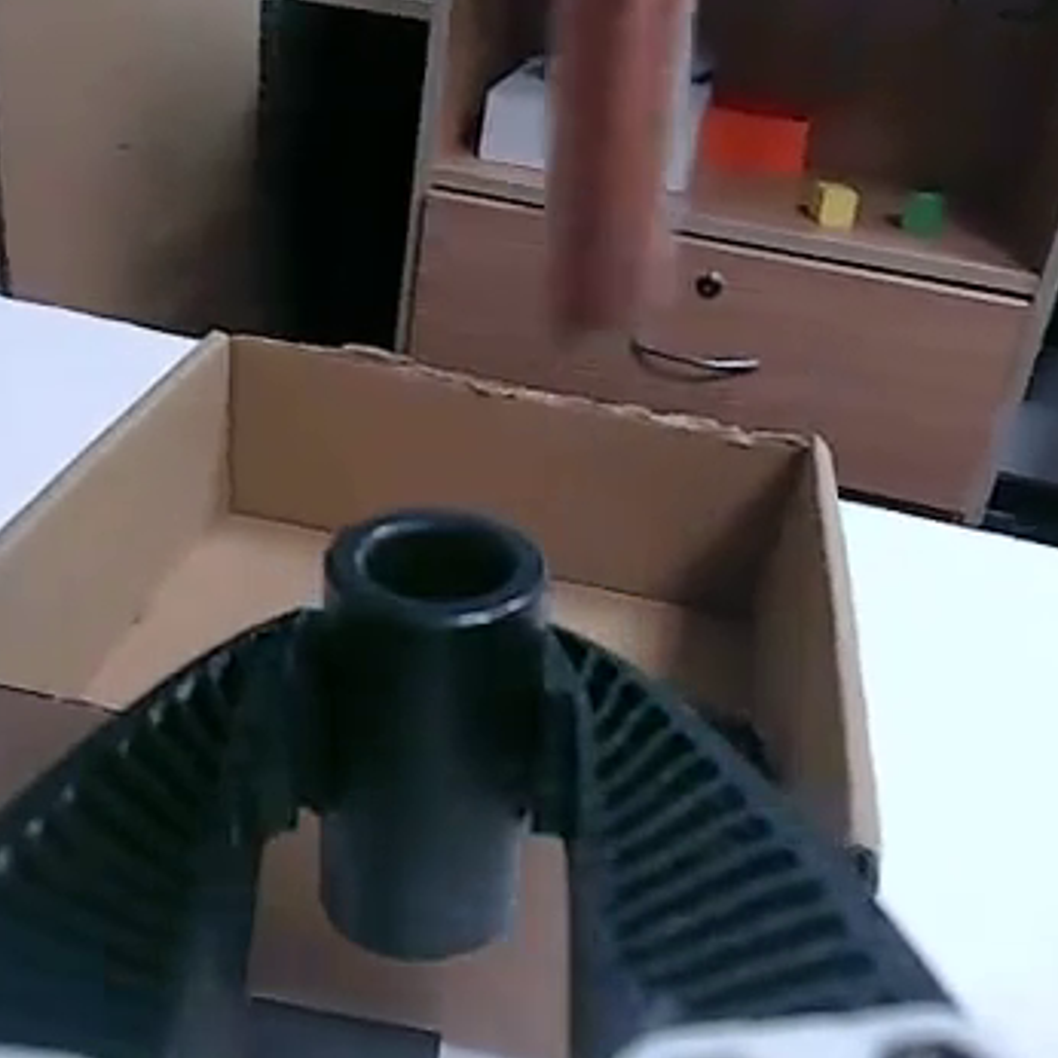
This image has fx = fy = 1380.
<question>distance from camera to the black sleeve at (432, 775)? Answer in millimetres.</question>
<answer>Approx. 123 mm</answer>
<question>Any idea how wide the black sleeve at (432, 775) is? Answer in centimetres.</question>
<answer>Approx. 1.9 cm</answer>
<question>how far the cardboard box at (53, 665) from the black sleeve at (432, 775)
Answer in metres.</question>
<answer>Approx. 0.154 m</answer>
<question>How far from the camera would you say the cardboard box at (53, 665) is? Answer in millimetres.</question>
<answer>Approx. 259 mm</answer>
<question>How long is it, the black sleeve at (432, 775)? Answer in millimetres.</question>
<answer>Approx. 43 mm</answer>
